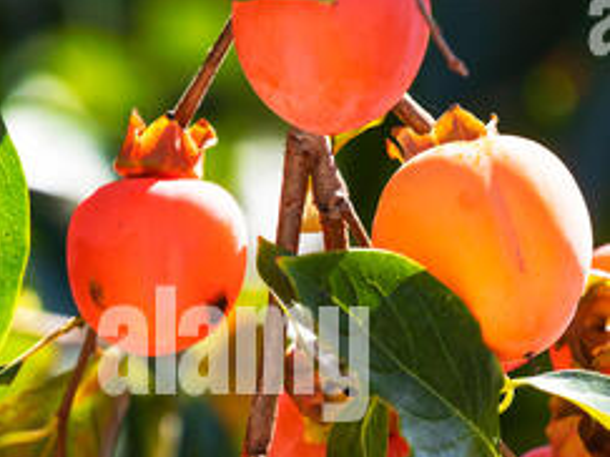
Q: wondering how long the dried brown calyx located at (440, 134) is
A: 3.5 centimeters
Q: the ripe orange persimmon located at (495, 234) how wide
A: 6.5 centimeters
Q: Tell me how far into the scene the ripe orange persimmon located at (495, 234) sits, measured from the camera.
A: 78.3 centimeters
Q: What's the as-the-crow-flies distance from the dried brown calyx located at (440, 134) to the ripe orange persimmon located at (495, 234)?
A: 6.2 centimeters
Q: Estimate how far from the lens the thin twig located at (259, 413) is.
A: 83.9 centimeters
